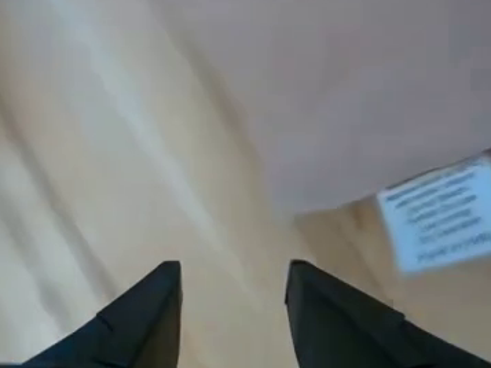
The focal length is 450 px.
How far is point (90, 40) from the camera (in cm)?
19.9
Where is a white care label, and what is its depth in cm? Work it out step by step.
Pixel: (449, 212)
Edges: (437, 171), (464, 259)
Size in pixels = sqrt((464 - 437)**2 + (259 - 171)**2) = 92 px
True size ~ 2.7 cm
Depth = focal length * true size / size in pixels = 450 * 2.7 / 92 = 13.2 cm
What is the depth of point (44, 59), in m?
0.219
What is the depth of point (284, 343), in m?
0.172
